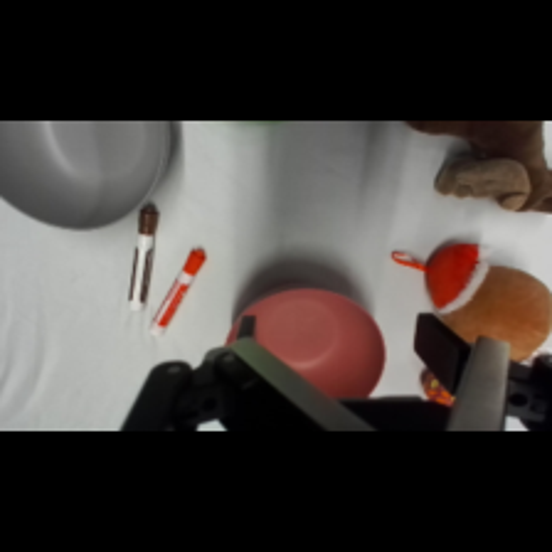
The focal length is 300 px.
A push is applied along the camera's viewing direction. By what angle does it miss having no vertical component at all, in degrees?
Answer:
70 deg.
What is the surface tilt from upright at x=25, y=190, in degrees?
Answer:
17 deg.
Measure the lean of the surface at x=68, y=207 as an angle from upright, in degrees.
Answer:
18 deg.
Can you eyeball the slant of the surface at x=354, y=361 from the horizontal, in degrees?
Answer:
50 deg.
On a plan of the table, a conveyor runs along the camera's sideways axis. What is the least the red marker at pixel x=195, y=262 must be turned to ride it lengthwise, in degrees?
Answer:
58 deg.
